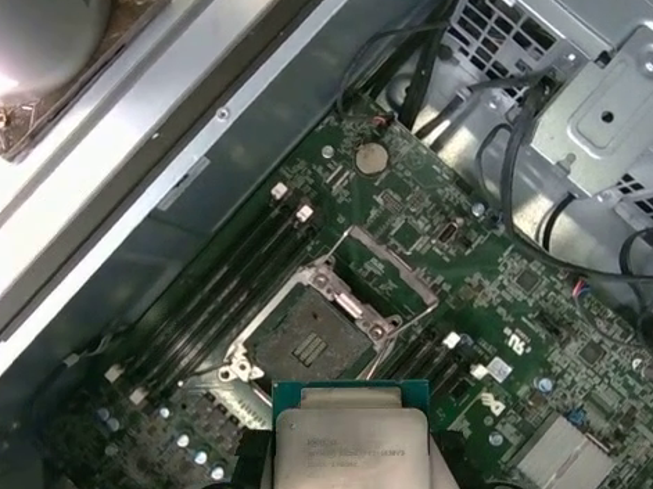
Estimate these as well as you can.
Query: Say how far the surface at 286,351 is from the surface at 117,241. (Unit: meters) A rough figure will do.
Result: 0.16 meters
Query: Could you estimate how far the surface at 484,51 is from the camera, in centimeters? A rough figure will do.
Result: 33 centimeters
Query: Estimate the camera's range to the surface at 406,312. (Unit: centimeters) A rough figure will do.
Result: 34 centimeters
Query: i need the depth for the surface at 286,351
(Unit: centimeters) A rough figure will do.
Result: 34 centimeters
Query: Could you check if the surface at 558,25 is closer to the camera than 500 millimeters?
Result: yes
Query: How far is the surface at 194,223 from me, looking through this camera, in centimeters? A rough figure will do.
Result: 29 centimeters
